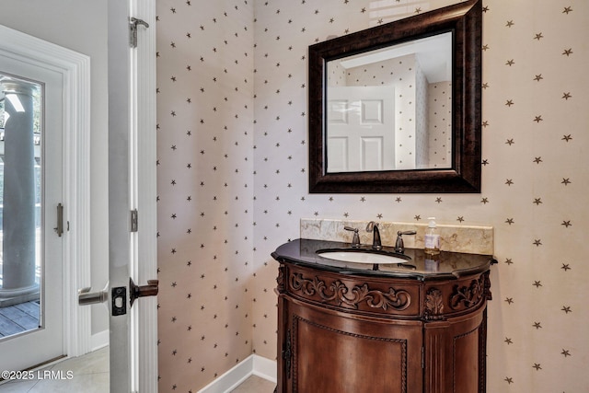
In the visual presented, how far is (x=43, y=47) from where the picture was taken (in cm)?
120

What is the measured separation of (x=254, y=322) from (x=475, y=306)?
54.9 inches

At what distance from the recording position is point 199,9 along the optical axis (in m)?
1.63

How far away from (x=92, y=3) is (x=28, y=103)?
48 centimetres

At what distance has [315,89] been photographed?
176 cm

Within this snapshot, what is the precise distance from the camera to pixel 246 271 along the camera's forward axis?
6.51 feet

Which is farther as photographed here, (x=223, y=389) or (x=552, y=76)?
(x=223, y=389)

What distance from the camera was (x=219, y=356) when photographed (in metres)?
1.78

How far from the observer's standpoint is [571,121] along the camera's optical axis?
3.91ft

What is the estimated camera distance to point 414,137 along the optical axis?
1507mm

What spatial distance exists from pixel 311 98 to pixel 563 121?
3.85 feet

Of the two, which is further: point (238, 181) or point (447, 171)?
point (238, 181)

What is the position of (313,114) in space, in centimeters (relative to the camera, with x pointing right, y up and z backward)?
(11, 49, -177)

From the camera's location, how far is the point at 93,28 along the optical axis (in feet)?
3.95

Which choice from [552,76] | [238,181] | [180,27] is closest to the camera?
[552,76]

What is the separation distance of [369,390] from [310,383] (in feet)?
0.87

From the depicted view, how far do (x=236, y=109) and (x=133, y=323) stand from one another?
1296mm

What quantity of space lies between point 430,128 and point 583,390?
1.24 m

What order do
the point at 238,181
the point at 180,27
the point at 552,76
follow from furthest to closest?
the point at 238,181 → the point at 180,27 → the point at 552,76

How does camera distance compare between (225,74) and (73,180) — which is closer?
(73,180)

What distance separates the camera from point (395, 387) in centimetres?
105

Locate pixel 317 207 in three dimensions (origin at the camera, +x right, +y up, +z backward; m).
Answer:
(0.14, -0.07, -1.79)

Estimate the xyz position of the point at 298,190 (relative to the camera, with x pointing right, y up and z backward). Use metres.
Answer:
(0.03, 0.03, -1.86)
